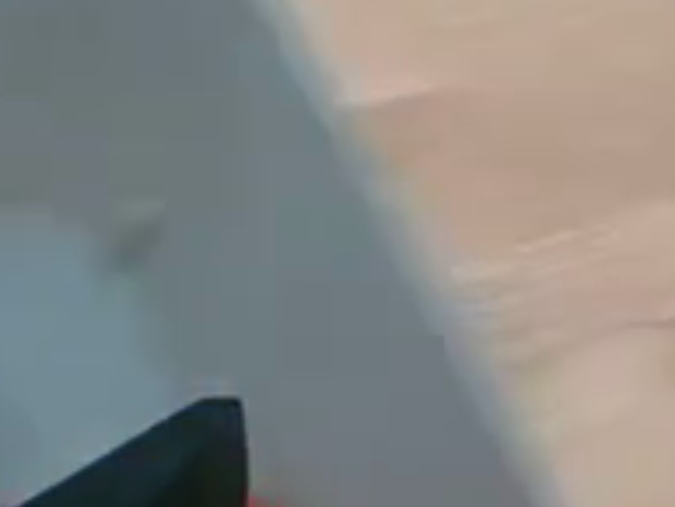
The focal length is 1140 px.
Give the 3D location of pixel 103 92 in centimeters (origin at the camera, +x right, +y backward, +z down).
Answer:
(-4.1, -20.4, -2.8)

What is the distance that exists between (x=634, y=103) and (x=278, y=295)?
168 millimetres

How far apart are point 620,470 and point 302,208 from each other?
0.11 m

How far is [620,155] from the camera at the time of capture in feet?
1.00

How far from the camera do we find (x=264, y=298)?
0.19 metres

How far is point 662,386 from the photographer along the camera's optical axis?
10.49 inches

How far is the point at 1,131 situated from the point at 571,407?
134mm

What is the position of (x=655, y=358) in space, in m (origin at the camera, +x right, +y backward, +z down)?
(0.077, -0.270, 0.025)

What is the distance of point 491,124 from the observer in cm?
29.3

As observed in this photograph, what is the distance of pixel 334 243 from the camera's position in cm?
17.3

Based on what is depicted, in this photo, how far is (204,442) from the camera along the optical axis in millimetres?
96

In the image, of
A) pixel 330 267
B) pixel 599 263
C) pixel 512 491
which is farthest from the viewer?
pixel 599 263

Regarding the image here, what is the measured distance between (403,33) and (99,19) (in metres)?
0.12

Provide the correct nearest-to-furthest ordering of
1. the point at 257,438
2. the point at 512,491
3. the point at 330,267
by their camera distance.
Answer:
the point at 512,491 < the point at 330,267 < the point at 257,438

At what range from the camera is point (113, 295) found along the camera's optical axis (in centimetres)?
22.7

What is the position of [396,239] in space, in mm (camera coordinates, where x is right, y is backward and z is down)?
(9, -160, -2)

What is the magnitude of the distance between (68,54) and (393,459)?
8.9 centimetres

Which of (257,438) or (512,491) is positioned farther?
(257,438)

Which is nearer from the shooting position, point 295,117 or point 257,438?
point 295,117

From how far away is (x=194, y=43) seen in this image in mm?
189

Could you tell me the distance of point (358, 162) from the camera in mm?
165

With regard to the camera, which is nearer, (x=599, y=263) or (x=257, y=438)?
(x=257, y=438)

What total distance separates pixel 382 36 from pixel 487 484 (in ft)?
0.56
